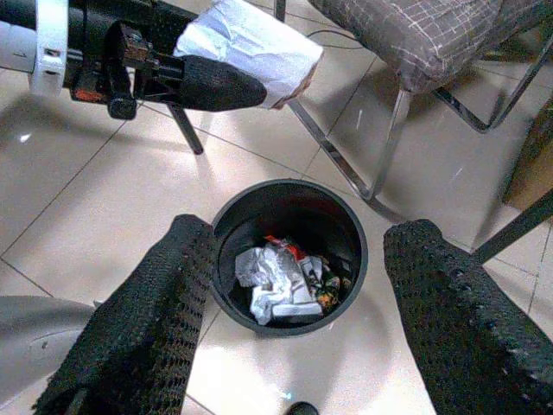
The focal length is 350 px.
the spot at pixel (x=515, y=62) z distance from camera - 897 mm
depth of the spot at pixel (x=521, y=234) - 566 mm
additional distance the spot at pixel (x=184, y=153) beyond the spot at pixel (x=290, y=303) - 252 mm
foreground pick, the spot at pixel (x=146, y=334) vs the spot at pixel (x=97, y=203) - the spot at pixel (x=146, y=334)
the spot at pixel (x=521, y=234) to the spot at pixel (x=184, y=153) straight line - 733 mm
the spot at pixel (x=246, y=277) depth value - 656 mm
